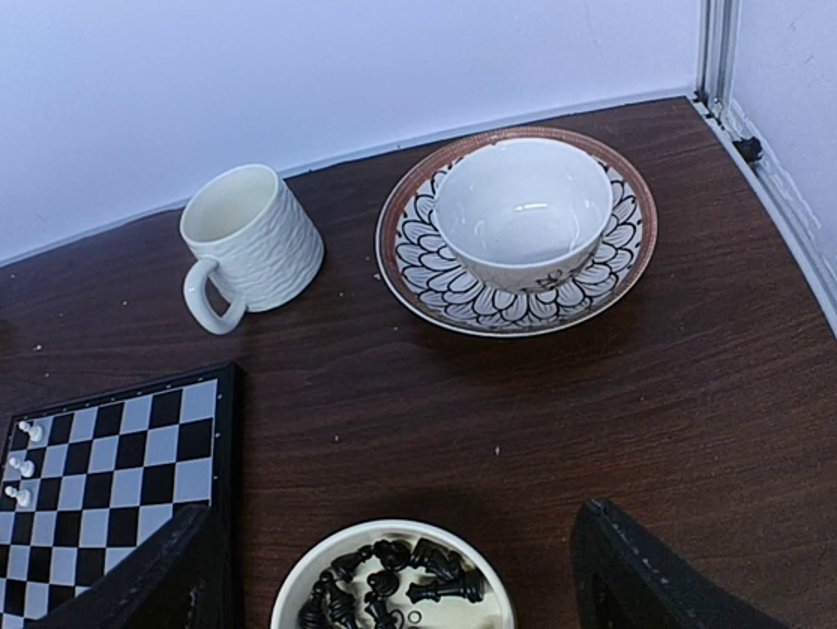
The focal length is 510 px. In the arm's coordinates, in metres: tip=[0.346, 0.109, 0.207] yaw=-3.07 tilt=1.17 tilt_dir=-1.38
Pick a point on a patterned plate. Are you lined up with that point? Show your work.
Patterned plate: pixel (423, 275)
Going straight down, the gripper lands at: (495, 595)
Error right in the image ≈ -0.030 m
Error up in the image ≈ 0.226 m
Image right, in the arm's axes = (cos(yaw), sin(yaw)) = (cos(-3.07), sin(-3.07)) = (-0.997, -0.072)
Image up, in the arm's axes = (-sin(yaw), cos(yaw)) = (0.072, -0.997)
Move = error right * image right + error up * image up = -0.030 * (-0.997, -0.072) + 0.226 * (0.072, -0.997) = (0.046, -0.223) m
Target = tip + move = (0.346, 0.109) + (0.046, -0.223) = (0.392, -0.114) m
Distance to move = sqrt(0.046^2 + (-0.223)^2) = 0.228 m
Lined up (within 0.02 m)? 0.228 >= 0.02, so no
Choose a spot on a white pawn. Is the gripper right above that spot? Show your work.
White pawn: pixel (27, 427)
Going straight down, the gripper lands at: (495, 595)
Error right in the image ≈ -0.399 m
Error up in the image ≈ 0.121 m
Image right, in the arm's axes = (cos(yaw), sin(yaw)) = (cos(-3.07), sin(-3.07)) = (-0.997, -0.072)
Image up, in the arm's axes = (-sin(yaw), cos(yaw)) = (0.072, -0.997)
Move = error right * image right + error up * image up = -0.399 * (-0.997, -0.072) + 0.121 * (0.072, -0.997) = (0.407, -0.092) m
Target = tip + move = (0.346, 0.109) + (0.407, -0.092) = (0.753, 0.017) m
Distance to move = sqrt(0.407^2 + (-0.092)^2) = 0.417 m
Lined up (within 0.02 m)? 0.417 >= 0.02, so no
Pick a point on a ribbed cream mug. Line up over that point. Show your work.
Ribbed cream mug: pixel (254, 242)
Going straight down, the gripper lands at: (495, 595)
Error right in the image ≈ -0.144 m
Error up in the image ≈ 0.242 m
Image right, in the arm's axes = (cos(yaw), sin(yaw)) = (cos(-3.07), sin(-3.07)) = (-0.997, -0.072)
Image up, in the arm's axes = (-sin(yaw), cos(yaw)) = (0.072, -0.997)
Move = error right * image right + error up * image up = -0.144 * (-0.997, -0.072) + 0.242 * (0.072, -0.997) = (0.161, -0.231) m
Target = tip + move = (0.346, 0.109) + (0.161, -0.231) = (0.507, -0.122) m
Distance to move = sqrt(0.161^2 + (-0.231)^2) = 0.282 m
Lined up before moving (within 0.02 m)? 0.282 >= 0.02, so no
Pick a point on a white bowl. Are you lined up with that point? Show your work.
White bowl: pixel (524, 207)
Going straight down, the gripper lands at: (495, 595)
Error right in the image ≈ 0.052 m
Error up in the image ≈ 0.250 m
Image right, in the arm's axes = (cos(yaw), sin(yaw)) = (cos(-3.07), sin(-3.07)) = (-0.997, -0.072)
Image up, in the arm's axes = (-sin(yaw), cos(yaw)) = (0.072, -0.997)
Move = error right * image right + error up * image up = 0.052 * (-0.997, -0.072) + 0.250 * (0.072, -0.997) = (-0.034, -0.253) m
Target = tip + move = (0.346, 0.109) + (-0.034, -0.253) = (0.312, -0.144) m
Distance to move = sqrt((-0.034)^2 + (-0.253)^2) = 0.255 m
Lined up (within 0.02 m)? 0.255 >= 0.02, so no
